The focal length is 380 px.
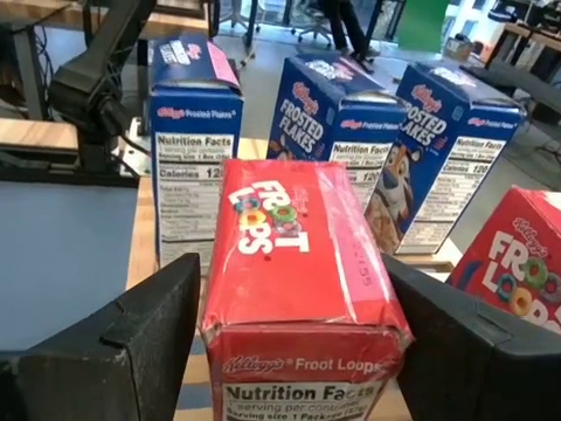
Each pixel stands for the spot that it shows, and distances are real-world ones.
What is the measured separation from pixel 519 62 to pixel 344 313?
14.163 feet

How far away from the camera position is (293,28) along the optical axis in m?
4.455

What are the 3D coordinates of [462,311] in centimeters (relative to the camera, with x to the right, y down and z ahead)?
(3.4, 1.9, 7.3)

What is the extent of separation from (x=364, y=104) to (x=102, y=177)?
46.9cm

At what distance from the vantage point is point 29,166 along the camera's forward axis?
1.701 ft

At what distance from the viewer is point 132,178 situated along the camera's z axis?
0.555m

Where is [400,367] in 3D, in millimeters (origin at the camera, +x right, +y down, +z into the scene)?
(25, 33, 83)

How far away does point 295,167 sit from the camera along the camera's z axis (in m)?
0.118

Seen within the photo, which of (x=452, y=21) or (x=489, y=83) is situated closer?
(x=489, y=83)

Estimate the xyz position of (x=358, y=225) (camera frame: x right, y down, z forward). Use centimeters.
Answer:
(2.0, 0.4, 9.9)

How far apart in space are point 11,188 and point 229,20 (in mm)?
4105

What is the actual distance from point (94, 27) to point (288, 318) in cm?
150.5

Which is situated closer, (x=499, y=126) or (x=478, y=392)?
(x=478, y=392)

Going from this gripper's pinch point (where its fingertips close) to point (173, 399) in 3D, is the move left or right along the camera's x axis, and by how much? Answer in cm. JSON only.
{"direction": "left", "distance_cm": 2.7}

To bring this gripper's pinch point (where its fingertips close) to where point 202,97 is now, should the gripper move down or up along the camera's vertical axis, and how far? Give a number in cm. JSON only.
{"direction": "up", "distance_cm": 6.8}

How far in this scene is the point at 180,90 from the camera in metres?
0.164

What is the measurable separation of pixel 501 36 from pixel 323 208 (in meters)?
4.182

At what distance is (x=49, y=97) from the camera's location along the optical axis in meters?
0.473

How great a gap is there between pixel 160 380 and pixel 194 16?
5.353ft

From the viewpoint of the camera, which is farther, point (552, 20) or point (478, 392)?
point (552, 20)

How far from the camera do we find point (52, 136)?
0.625 m

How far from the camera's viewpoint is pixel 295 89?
0.747ft

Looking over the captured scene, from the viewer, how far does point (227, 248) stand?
0.088 meters

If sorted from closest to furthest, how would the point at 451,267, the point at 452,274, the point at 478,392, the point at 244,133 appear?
1. the point at 478,392
2. the point at 452,274
3. the point at 451,267
4. the point at 244,133

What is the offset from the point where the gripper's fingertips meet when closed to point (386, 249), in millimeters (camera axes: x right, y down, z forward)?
(77, 12, 187)

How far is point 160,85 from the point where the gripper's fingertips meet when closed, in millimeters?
105

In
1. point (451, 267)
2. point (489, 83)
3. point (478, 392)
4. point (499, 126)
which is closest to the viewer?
point (478, 392)
